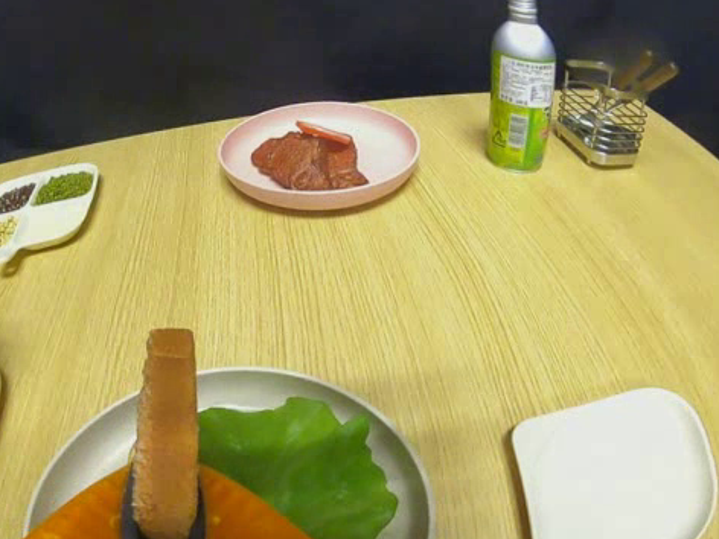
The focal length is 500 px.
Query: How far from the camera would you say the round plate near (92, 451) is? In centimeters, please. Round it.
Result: 22 centimetres
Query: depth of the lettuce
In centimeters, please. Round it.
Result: 22 centimetres
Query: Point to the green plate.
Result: I can't see the green plate here.
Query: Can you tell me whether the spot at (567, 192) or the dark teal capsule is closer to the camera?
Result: I'd need a view that shows the dark teal capsule, and this one doesn't.
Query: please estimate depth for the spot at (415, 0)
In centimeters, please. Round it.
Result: 61 centimetres
